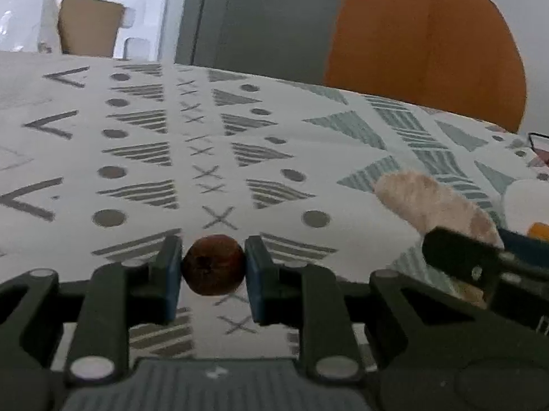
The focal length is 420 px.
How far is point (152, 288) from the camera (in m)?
0.10
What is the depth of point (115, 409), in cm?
4.9
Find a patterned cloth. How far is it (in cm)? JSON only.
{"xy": [12, 163], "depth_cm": 25.6}
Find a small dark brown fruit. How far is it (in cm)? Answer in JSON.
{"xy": [215, 259], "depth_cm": 13.3}
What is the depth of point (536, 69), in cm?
88.8
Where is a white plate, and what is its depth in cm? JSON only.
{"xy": [529, 201], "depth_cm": 28.7}
